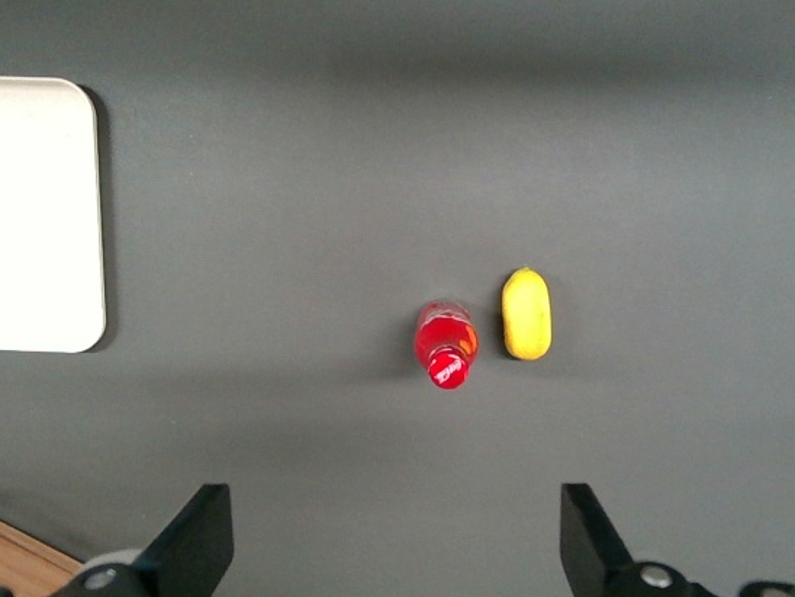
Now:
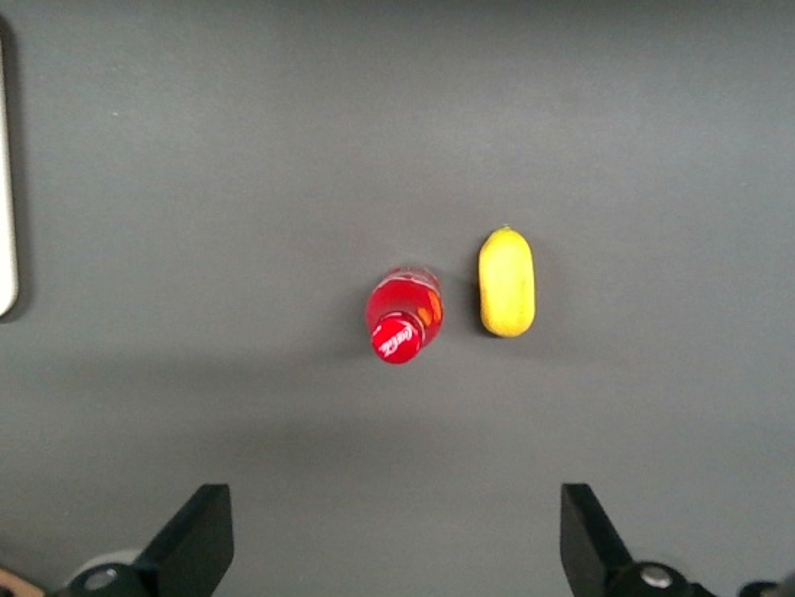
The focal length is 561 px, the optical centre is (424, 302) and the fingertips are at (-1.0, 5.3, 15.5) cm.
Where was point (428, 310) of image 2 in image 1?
[467, 342]
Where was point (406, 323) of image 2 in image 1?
[456, 356]
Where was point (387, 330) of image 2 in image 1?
[441, 362]
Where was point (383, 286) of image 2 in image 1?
[430, 323]
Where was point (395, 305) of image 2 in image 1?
[443, 340]
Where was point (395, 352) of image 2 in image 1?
[447, 379]
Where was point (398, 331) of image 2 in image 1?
[449, 363]
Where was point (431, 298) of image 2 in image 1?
[469, 332]
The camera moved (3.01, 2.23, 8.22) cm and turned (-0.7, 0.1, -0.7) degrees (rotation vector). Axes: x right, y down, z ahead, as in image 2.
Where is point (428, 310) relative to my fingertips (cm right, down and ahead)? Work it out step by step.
In image 1: (467, 342)
Lens distortion: small
With the camera's turn undone = (467, 342) rotated by (0.7, -0.1, 0.7) degrees = (466, 336)
Shift in x = 466 - 428 = 38 px
Pixels from centre = 466 - 424 = 42 px
Depth = (focal length × move right - pixels from centre × move ahead) / shift = (561 × 3.01 - 42 × 8.22) / 38 = (1688.61 - 345.24) / 38 = 1343.37 / 38 = 35.4 cm
Right of the camera = (x - centre x) × depth / focal length = (428 - 424) × 35.4 / 561 = 0.3 cm
Down from the camera = (y - centre y) × depth / focal length = (310 - 302) × 35.4 / 561 = 0.5 cm
Offset = (right, down, depth) - fingertips = (0.3, 0.5, 35.4) - (-1.0, 5.3, 15.5) = (1.3, -4.8, 19.9) cm
Is that point where the fingertips would close? no
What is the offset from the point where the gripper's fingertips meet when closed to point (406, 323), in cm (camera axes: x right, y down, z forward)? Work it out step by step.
In image 1: (456, 356)
Lens distortion: small
With the camera's turn undone = (456, 356) rotated by (0.7, -0.1, 0.7) degrees = (454, 349)
Shift in x = 454 - 406 = 48 px
Pixels from centre = 454 - 424 = 30 px
Depth = (focal length × move right - pixels from centre × move ahead) / shift = (561 × 3.01 - 30 × 8.22) / 48 = (1688.61 - 246.6) / 48 = 1442.01 / 48 = 30.0 cm
Right of the camera = (x - centre x) × depth / focal length = (406 - 424) × 30.0 / 561 = -1.0 cm
Down from the camera = (y - centre y) × depth / focal length = (323 - 302) × 30.0 / 561 = 1.1 cm
Offset = (right, down, depth) - fingertips = (-1.0, 1.1, 30.0) - (-1.0, 5.3, 15.5) = (0.0, -4.2, 14.5) cm
Is that point where the fingertips would close? no
